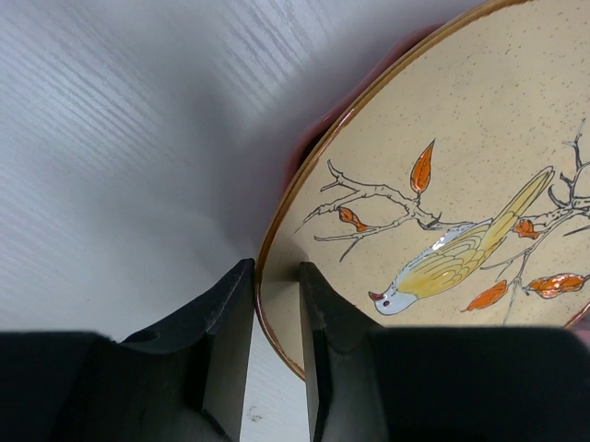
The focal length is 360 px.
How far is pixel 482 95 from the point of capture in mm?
126

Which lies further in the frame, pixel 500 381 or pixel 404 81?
pixel 404 81

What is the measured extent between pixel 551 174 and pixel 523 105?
0.044 meters

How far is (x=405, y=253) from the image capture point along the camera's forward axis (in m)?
0.160

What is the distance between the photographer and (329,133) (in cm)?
11.4

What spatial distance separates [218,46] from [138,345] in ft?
0.332

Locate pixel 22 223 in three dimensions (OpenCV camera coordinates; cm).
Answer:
(-10.2, -0.1, 13.5)

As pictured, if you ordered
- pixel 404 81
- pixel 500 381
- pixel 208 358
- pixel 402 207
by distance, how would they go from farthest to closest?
1. pixel 402 207
2. pixel 404 81
3. pixel 208 358
4. pixel 500 381

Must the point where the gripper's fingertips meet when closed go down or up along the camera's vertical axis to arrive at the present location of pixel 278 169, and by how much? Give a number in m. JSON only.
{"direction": "up", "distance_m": 0.041}

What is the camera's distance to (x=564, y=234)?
18.2 centimetres

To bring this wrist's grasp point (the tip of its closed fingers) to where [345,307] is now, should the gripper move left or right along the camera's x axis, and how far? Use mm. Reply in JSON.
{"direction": "right", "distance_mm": 19}

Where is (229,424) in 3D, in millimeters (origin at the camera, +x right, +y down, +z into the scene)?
(-16, 51, 91)

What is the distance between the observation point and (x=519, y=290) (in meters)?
0.196

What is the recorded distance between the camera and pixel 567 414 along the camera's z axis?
2.9cm

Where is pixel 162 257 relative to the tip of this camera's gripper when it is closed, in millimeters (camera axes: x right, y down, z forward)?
(-51, -4, 7)

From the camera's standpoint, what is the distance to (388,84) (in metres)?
0.111

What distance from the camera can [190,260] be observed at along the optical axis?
16.1 cm

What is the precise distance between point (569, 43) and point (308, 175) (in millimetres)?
99

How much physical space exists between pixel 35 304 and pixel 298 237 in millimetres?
118

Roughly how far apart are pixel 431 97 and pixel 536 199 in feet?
0.282

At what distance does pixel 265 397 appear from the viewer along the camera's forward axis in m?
0.222

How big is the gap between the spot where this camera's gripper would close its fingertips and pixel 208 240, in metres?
0.034

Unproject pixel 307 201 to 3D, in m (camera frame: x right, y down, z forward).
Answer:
(0.006, -0.009, 0.127)

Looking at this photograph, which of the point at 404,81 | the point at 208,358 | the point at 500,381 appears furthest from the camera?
the point at 404,81

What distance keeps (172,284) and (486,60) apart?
151 mm

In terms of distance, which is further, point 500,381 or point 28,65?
point 28,65

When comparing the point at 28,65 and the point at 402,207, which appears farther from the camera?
the point at 402,207
